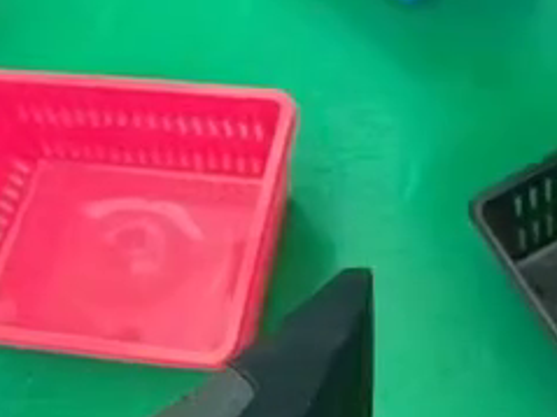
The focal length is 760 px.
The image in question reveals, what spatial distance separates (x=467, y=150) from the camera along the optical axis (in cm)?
35.2

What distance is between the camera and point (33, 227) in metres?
0.379

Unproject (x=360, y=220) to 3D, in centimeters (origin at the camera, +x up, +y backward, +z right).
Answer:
(-0.5, -35.0, 3.9)

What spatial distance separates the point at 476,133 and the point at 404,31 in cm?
7.5

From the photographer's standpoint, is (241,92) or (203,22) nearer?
(241,92)

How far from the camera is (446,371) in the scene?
0.308 m

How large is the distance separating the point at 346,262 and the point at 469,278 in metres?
0.056

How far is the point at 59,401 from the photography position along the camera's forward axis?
34.5 cm

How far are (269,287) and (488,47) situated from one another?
16.6cm

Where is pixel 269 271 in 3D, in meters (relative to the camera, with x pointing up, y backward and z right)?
(-0.027, -0.334, -0.002)

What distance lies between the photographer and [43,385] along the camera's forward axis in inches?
13.78

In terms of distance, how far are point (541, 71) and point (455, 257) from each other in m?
0.111

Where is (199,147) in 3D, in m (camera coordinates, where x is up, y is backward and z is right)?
(0.028, -0.358, -0.035)

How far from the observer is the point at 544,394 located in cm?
29.4

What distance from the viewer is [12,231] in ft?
1.241

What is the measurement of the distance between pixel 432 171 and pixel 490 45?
8.0 cm

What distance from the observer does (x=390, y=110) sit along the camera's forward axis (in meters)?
0.373

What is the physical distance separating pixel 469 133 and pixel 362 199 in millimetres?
61

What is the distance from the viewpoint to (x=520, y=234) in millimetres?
307
